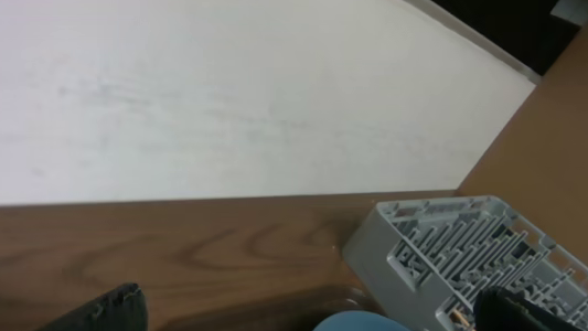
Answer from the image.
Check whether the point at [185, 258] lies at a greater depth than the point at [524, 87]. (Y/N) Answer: N
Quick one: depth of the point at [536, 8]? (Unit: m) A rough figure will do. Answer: approximately 0.82 m
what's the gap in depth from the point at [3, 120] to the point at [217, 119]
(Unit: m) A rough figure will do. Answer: approximately 0.12 m
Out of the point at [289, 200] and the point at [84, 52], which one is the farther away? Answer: the point at [289, 200]
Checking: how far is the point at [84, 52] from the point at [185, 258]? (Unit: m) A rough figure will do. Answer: approximately 0.25 m
